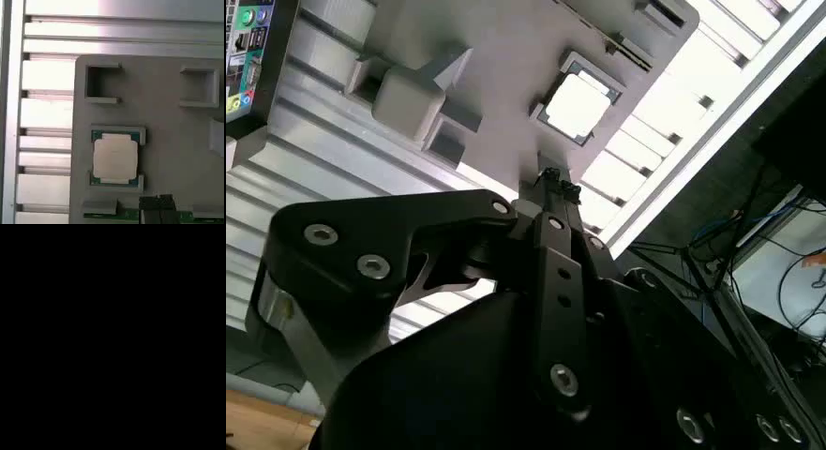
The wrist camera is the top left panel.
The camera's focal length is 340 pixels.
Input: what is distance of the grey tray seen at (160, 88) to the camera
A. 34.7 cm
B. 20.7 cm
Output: A
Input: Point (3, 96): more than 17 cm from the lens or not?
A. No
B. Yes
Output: B
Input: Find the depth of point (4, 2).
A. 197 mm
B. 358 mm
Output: B
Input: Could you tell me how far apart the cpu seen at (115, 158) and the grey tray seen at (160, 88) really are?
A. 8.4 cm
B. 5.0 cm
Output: A
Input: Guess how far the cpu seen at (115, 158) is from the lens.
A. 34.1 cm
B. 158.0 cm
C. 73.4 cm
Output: A
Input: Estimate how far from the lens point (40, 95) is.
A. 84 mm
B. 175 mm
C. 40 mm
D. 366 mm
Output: D
